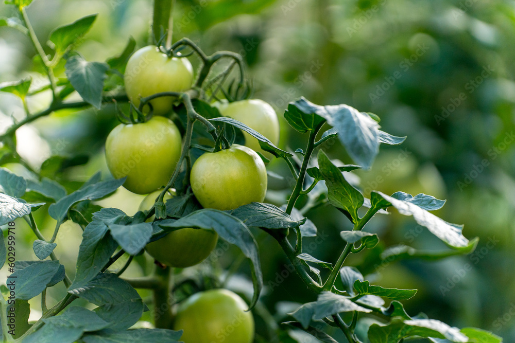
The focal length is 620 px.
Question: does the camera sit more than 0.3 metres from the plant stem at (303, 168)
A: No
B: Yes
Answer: B

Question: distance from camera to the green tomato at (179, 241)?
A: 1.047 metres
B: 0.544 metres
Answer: B

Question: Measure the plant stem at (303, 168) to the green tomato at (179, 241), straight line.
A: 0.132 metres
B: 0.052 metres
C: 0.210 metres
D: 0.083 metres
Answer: A

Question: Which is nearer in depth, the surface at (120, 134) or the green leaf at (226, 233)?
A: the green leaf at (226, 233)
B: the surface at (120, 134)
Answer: A

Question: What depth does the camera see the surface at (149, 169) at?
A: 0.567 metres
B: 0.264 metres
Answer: A

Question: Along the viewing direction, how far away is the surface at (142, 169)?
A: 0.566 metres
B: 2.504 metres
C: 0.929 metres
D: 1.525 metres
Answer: A

